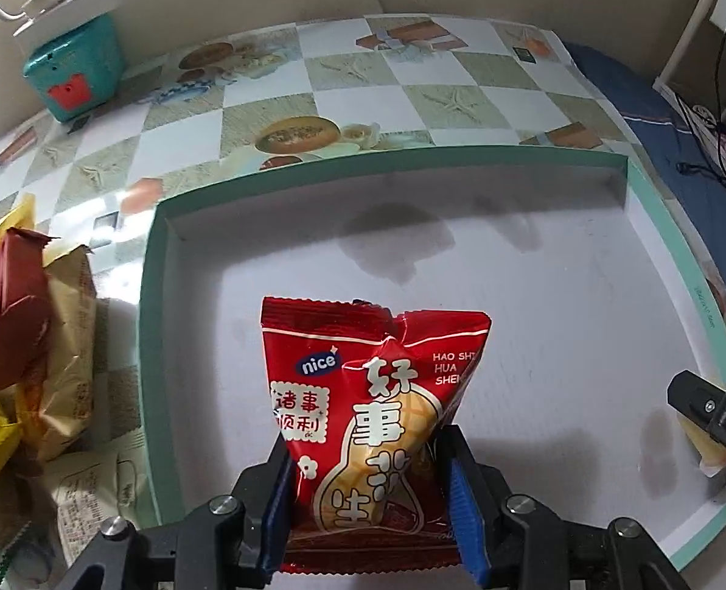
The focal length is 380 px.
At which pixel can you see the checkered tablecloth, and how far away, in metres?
[345, 73], 0.263 metres

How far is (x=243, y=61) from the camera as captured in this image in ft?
0.904

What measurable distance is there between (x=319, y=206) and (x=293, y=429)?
0.124 m

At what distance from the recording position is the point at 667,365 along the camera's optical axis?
16.2 cm

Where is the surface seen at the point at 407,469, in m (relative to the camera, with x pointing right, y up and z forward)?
(0.012, -0.047, 0.094)

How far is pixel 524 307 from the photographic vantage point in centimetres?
17.3

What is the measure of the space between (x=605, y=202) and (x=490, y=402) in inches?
6.75

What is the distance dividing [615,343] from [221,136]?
27.2cm

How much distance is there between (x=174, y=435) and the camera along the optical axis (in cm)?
12.7

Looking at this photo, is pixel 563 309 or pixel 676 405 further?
pixel 563 309

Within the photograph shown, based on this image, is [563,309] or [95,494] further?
[563,309]

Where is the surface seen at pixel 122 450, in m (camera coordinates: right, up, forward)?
(-0.108, -0.065, 0.130)

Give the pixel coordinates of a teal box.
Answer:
[74, 67]

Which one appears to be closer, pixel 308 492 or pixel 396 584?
pixel 308 492

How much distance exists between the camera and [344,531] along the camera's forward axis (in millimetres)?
83

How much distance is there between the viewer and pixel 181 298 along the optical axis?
162 millimetres

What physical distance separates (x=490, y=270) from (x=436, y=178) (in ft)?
0.188

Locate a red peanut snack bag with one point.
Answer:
[369,396]

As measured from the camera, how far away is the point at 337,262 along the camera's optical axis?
0.178m

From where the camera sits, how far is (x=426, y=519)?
0.089 metres
